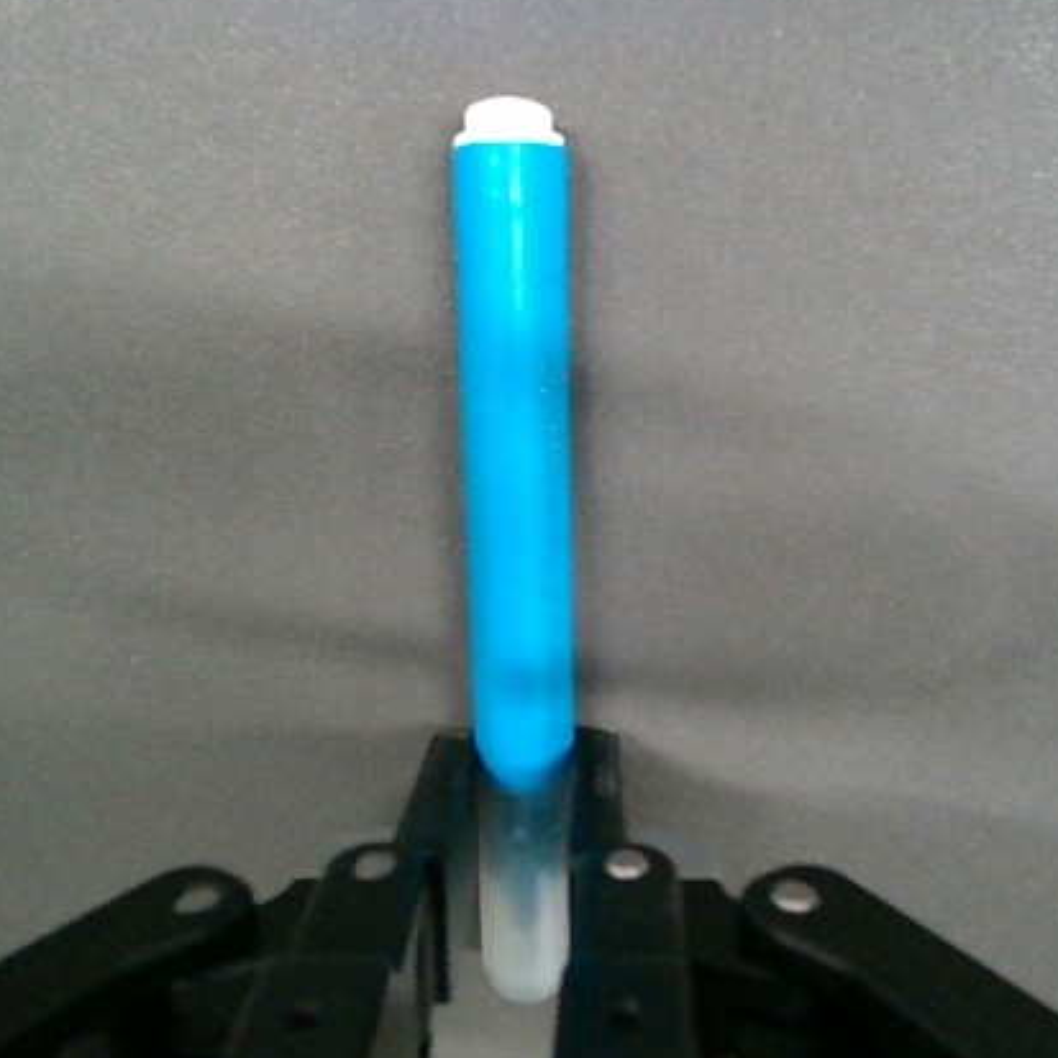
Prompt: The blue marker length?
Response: The span of the blue marker along its longest direction is 0.099 meters.

